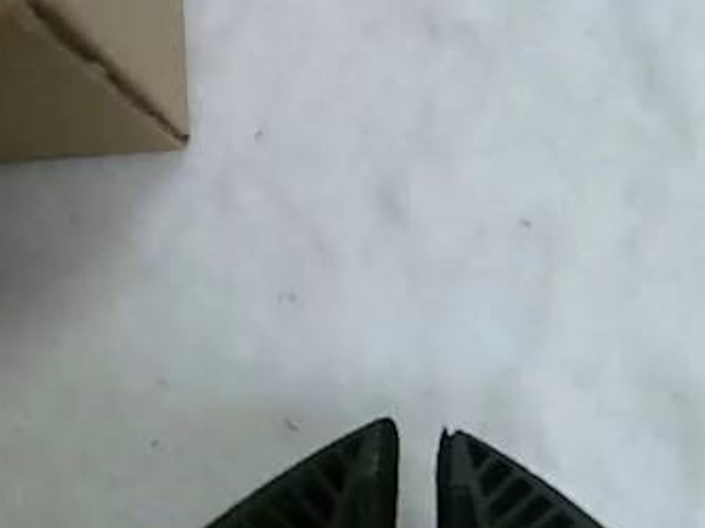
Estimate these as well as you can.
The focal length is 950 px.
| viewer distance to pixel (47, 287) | 17.1 cm. |
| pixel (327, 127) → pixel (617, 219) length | 5.3 cm. |
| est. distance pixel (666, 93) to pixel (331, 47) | 5.9 cm. |
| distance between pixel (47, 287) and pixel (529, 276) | 8.3 cm. |
